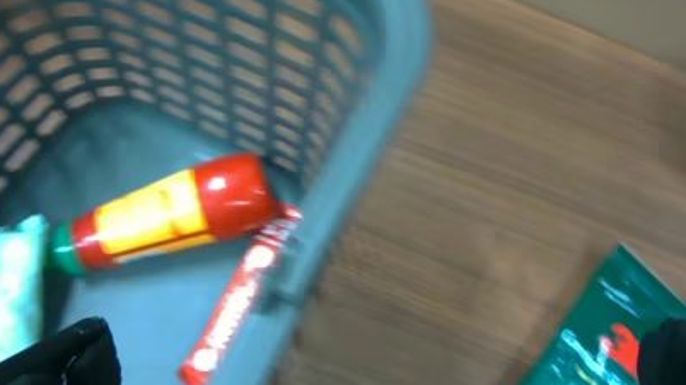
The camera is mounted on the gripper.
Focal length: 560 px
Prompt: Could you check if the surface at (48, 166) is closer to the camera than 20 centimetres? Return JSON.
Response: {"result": false}

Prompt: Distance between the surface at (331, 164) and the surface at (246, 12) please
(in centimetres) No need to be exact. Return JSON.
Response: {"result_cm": 16}

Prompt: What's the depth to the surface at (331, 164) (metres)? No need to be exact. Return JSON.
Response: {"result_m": 0.21}

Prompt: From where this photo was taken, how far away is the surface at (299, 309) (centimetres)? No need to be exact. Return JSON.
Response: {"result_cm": 20}

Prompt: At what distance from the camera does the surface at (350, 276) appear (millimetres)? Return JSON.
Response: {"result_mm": 491}

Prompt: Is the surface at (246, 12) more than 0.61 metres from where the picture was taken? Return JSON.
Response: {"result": false}

